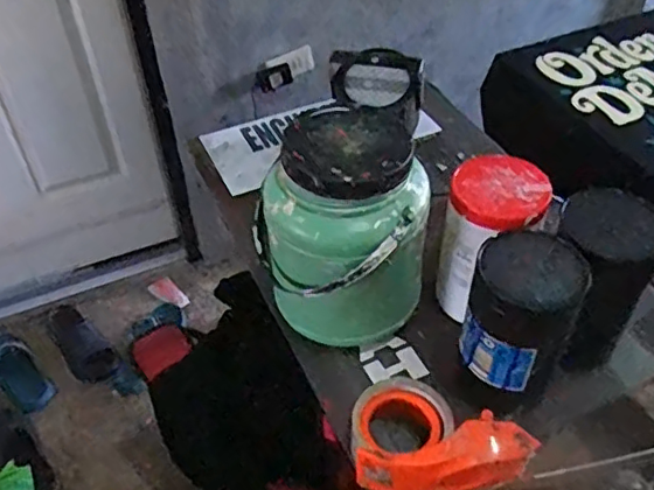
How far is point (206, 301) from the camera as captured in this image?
214.3 cm

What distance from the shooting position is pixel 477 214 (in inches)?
25.70

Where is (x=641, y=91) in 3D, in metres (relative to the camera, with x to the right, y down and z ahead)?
(0.518, -0.253, 1.101)

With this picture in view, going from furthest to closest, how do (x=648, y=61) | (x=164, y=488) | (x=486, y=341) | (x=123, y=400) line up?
(x=123, y=400) → (x=164, y=488) → (x=648, y=61) → (x=486, y=341)

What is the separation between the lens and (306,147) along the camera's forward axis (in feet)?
2.06

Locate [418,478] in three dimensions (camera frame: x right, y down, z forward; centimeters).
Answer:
(7.9, 20.3, 57.9)

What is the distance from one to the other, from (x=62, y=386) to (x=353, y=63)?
1403 mm

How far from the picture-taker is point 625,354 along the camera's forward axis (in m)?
0.71

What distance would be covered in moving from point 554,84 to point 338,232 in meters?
0.69

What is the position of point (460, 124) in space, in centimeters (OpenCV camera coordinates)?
(23.0, -20.8, 114.8)

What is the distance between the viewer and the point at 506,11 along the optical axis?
224.8 centimetres

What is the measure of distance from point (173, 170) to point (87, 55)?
41.7cm

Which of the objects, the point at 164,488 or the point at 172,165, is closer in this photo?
the point at 164,488

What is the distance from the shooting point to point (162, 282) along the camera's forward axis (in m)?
2.04

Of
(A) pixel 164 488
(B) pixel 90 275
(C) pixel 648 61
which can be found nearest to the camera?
(C) pixel 648 61

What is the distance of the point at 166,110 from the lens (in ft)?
6.54

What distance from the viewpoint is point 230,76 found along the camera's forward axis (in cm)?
198.9

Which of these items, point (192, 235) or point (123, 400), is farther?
point (192, 235)

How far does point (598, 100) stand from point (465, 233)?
55.9 centimetres

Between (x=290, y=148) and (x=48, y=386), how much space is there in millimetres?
1556

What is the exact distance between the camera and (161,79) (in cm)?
195.2

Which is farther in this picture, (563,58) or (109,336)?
(109,336)

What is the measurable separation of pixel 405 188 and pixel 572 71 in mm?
680
